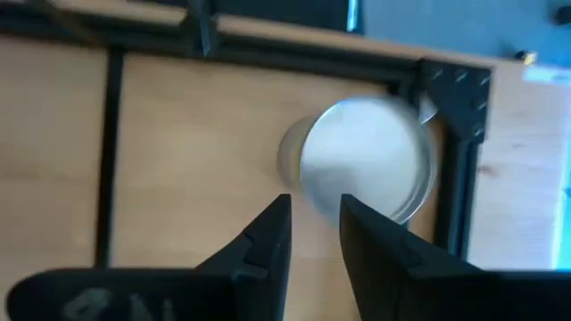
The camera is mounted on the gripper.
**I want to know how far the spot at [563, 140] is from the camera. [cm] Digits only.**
25.8

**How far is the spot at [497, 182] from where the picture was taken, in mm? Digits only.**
243

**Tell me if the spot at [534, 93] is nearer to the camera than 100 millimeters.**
no

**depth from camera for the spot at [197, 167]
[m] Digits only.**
0.224

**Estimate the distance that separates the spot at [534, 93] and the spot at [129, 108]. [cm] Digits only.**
34.1

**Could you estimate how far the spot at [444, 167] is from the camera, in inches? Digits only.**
9.3

